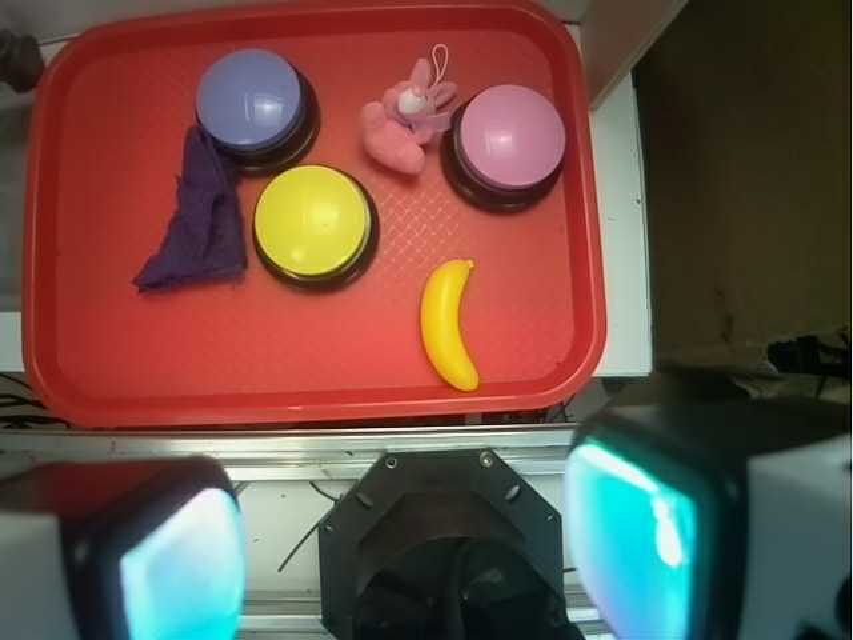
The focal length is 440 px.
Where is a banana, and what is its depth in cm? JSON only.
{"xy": [447, 323], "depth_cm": 28.8}
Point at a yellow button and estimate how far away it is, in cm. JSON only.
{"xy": [313, 223], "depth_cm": 27.6}
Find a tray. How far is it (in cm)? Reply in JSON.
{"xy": [81, 372], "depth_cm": 30.0}
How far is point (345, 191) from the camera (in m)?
0.278
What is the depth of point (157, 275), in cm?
29.0
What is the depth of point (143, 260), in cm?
30.8
